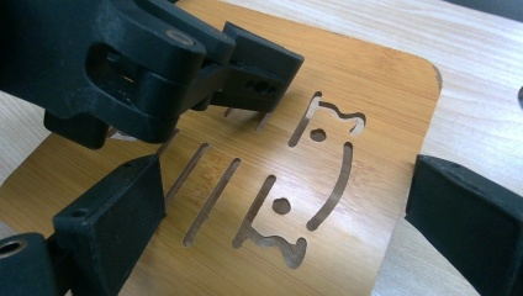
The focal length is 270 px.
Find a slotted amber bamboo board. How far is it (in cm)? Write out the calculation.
Location: (376, 82)
Edges: (169, 148), (405, 194)
Span in the image = √((405 - 169)² + (194 - 148)²) = 240 px
Physical span ≈ 8.2 cm
Depth = focal length · physical span / span in the image = 270 · 8.2 / 240 = 9.2 cm
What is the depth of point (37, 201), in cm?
9.9
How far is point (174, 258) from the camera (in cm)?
8.4
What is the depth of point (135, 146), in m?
0.104
